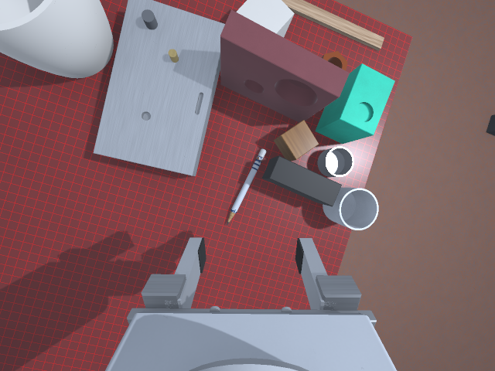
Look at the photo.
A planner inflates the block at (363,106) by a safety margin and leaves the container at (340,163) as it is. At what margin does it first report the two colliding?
11 mm
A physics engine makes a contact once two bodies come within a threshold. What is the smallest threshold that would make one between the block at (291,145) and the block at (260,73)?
7 mm
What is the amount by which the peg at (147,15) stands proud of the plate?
11 mm
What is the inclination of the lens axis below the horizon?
83°
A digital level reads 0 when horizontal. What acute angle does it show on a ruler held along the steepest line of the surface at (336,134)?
90°
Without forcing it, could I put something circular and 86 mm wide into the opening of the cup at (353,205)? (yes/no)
no
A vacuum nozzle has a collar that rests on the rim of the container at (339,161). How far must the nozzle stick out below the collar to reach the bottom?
16 mm
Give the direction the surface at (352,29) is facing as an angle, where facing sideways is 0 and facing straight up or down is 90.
90°
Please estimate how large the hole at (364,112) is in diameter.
21 mm
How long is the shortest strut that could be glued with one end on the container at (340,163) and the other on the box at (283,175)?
10 mm
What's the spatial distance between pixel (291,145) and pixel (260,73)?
83 mm
